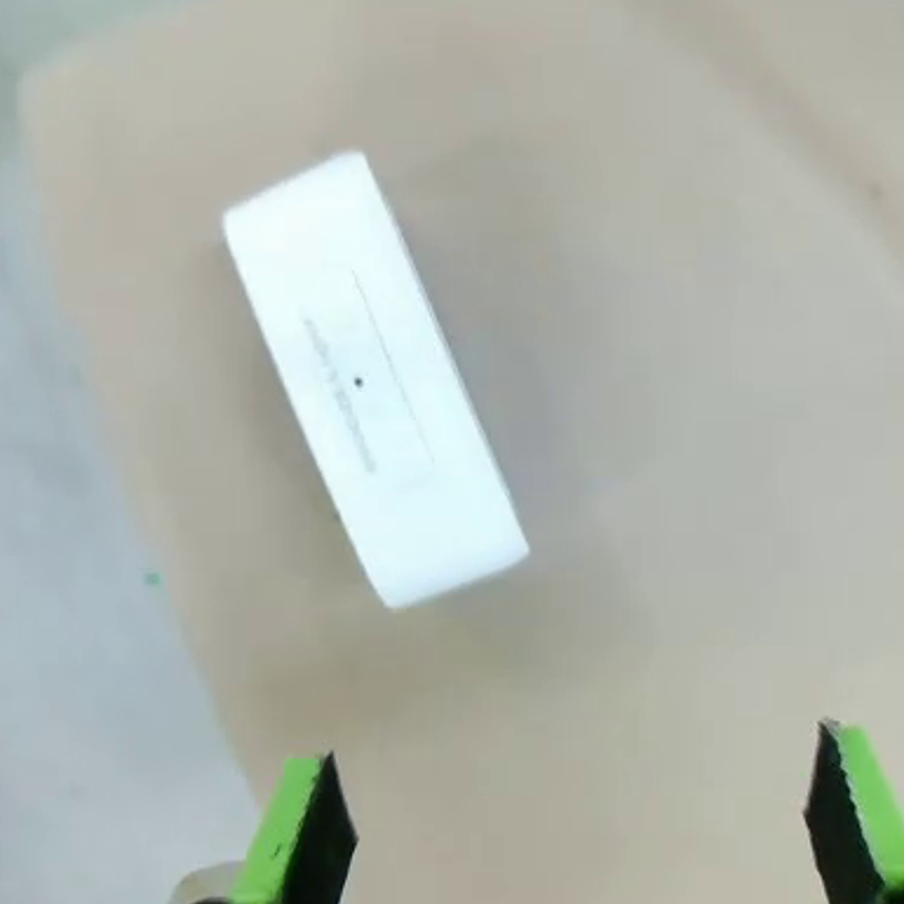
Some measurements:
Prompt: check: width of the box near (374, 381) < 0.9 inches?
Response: No

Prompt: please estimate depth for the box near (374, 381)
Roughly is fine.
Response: The box near (374, 381) sits about 24 centimeters away.

